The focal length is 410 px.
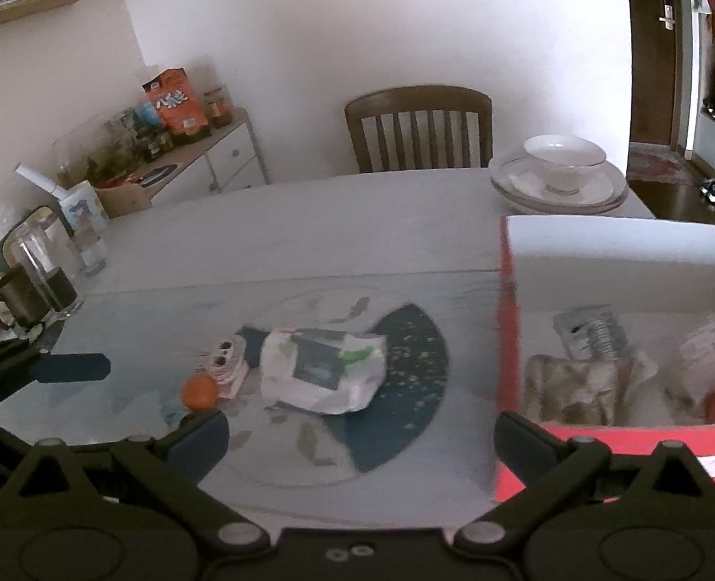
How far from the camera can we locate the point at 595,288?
355 millimetres

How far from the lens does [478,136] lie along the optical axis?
1.163 metres

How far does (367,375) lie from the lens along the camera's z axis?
33.0 cm

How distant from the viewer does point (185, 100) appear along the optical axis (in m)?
1.115

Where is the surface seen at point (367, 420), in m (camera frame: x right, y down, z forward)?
(0.008, 0.109, 0.335)

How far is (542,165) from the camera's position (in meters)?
0.473

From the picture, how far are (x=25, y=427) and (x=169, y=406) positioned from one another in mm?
260

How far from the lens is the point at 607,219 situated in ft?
1.018

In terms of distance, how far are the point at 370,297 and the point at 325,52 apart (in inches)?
40.71

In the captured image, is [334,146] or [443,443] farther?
[334,146]

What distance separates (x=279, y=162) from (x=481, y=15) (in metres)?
0.862

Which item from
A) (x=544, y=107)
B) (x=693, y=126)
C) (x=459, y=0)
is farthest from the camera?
(x=693, y=126)

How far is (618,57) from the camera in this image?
0.940m

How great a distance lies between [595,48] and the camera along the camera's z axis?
3.103 feet

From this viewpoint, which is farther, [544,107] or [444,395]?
[544,107]

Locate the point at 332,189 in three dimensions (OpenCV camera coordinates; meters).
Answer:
(-0.044, -0.177, 0.708)

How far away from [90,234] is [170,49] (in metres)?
0.902

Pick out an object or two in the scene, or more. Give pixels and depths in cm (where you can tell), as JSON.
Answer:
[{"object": "pale crinkled bag", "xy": [709, 352], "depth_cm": 24.5}, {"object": "glass jug", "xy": [39, 271]}, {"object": "crumpled brownish wrapper", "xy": [573, 391], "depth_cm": 26.8}, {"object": "wooden chair", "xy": [419, 128], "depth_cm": 123.4}, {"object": "small patterned wrapper", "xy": [224, 363], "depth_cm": 37.8}, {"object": "silver-grey packet", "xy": [590, 330], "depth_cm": 33.4}]
